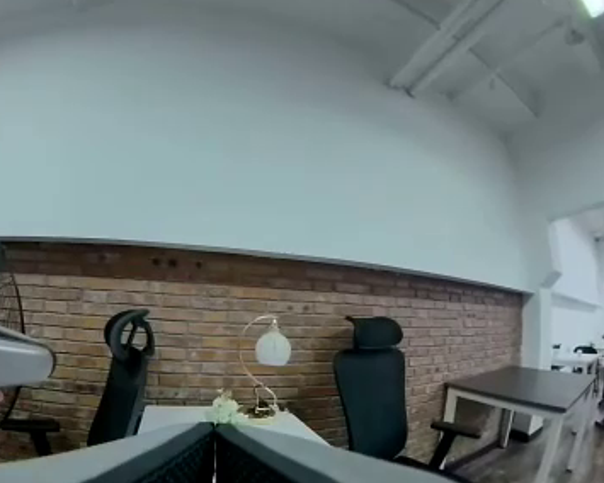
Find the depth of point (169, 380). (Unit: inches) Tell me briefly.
The z-distance from the camera to point (169, 380) is 34.6 inches.
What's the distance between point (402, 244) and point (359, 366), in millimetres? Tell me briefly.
The distance of point (402, 244) from point (359, 366) is about 695 millimetres.
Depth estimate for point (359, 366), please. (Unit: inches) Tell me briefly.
Measured from the camera, point (359, 366) is 43.0 inches away.
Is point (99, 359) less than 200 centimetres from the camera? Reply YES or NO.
YES.
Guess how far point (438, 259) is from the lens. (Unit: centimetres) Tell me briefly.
The distance between the lens and point (438, 259) is 156.9 centimetres.
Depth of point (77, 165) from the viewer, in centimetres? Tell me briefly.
The range from the camera to point (77, 165) is 83.2 centimetres.
